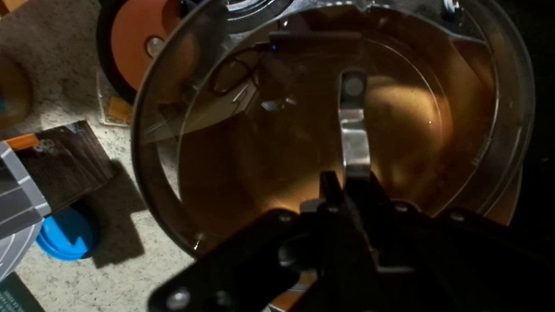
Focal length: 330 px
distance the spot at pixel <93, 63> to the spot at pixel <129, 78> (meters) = 0.268
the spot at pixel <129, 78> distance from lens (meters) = 0.194
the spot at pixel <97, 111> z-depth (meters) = 0.430
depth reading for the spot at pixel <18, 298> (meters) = 0.516
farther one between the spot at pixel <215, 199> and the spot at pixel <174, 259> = spot at pixel <174, 259>
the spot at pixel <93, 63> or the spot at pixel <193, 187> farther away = spot at pixel <93, 63>
